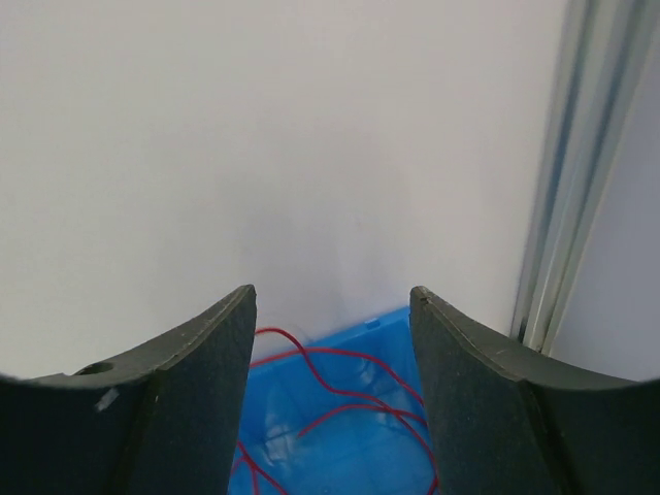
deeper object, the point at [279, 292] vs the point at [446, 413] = point at [279, 292]
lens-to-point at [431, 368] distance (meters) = 0.114
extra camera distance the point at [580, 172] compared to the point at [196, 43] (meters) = 0.092
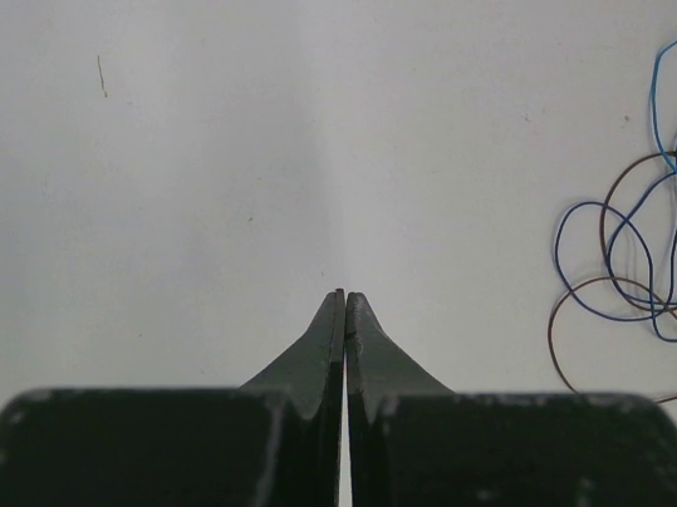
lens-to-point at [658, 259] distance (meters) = 0.325
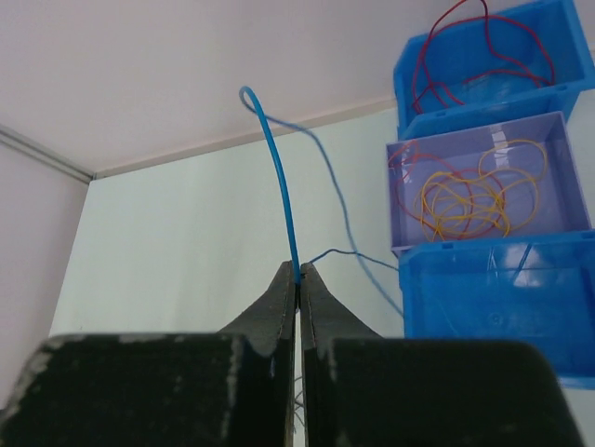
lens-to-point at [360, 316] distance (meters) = 0.545
